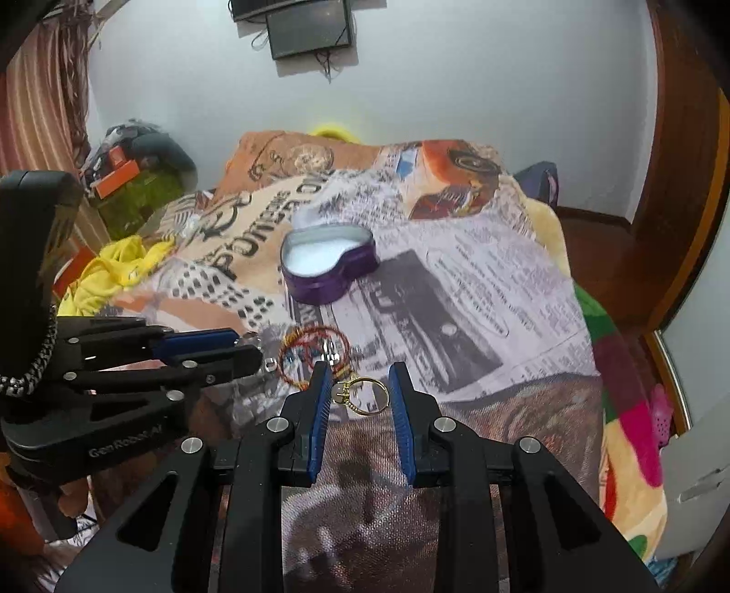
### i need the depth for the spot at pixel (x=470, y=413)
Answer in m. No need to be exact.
0.16 m

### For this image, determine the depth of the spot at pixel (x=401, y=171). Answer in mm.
674 mm

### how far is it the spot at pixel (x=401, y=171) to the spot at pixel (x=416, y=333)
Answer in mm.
581 mm

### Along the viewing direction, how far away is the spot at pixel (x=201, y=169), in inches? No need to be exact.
57 in

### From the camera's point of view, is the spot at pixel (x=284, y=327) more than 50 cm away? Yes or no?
no

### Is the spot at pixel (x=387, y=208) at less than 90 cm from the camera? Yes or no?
yes

